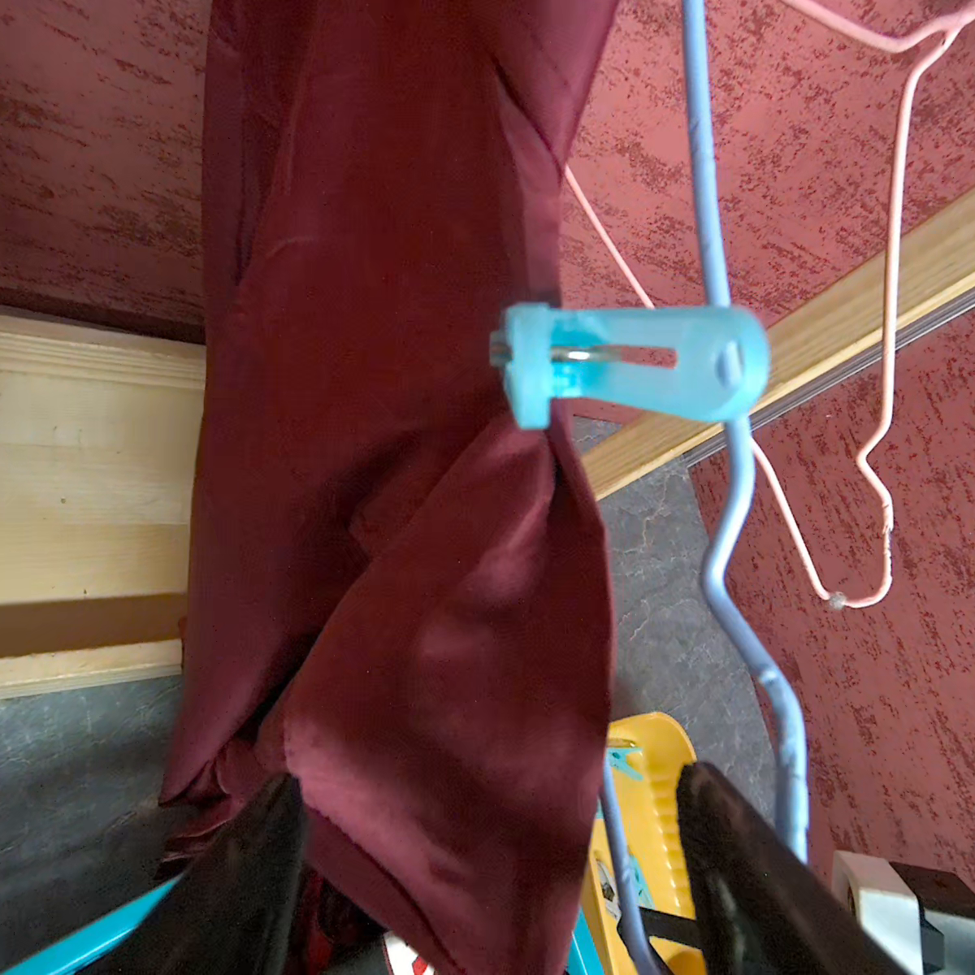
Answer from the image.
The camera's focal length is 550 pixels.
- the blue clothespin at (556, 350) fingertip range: 3 inches
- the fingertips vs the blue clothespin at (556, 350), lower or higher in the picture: lower
